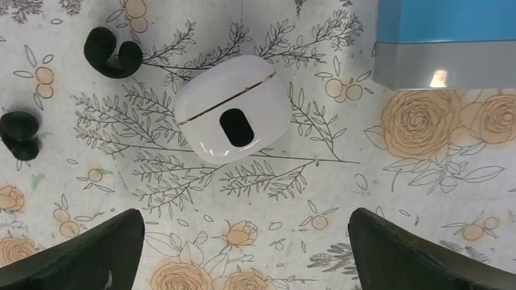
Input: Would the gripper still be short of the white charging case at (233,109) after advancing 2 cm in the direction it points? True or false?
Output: true
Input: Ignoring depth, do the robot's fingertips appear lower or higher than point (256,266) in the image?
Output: The robot's fingertips are higher in the image.
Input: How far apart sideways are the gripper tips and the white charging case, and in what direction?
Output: Around 0.6 cm to the left.
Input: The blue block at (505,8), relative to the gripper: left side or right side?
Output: That's right.
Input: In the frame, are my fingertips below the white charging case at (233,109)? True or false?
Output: True.
